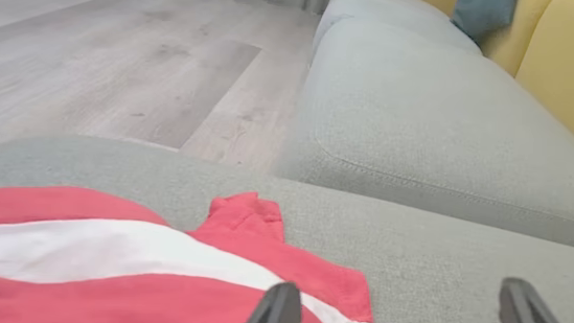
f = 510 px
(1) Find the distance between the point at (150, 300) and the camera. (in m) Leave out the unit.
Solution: 0.22
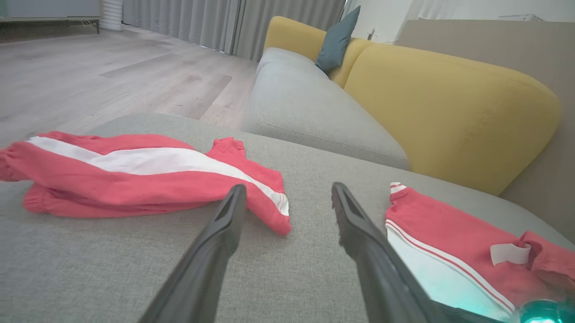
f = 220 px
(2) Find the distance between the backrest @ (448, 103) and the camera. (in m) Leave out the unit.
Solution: 0.68
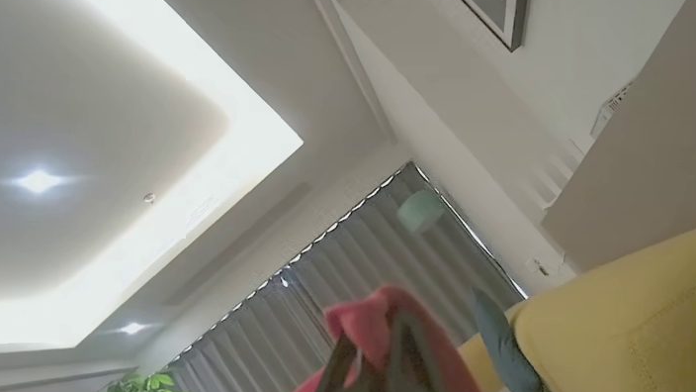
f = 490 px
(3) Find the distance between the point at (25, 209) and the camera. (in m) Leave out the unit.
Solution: 2.45
